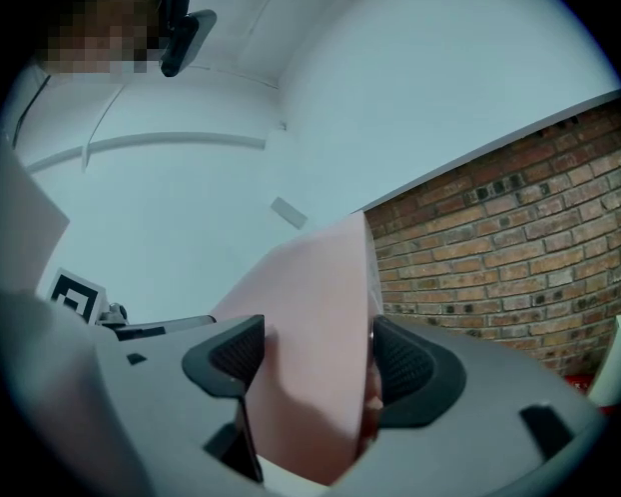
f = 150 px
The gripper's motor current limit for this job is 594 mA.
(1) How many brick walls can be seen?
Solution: One brick wall
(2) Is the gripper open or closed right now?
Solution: The gripper is partly open, with a pale pink object between its jaws.
(3) Report the depth value at point (301, 168). Measure in cm. Roughly is fine. Leave out the unit.
Solution: 95
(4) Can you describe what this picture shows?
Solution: A wide-angle view from a gripper shows its gray jaws with black pads around a pale pink object, with a brick wall on the right and pale walls and a ceiling behind.
(5) Give me the range from the camera to the spot at (314, 310). Measure in cm. Roughly is fine. Leave out the unit.
Solution: 10
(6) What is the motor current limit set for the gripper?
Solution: The motor current limit is 594 mA.
(7) Distance between the spot at (314, 310) and point (301, 168) please
Measure in cm. Roughly is fine. Leave out the unit.
Solution: 103
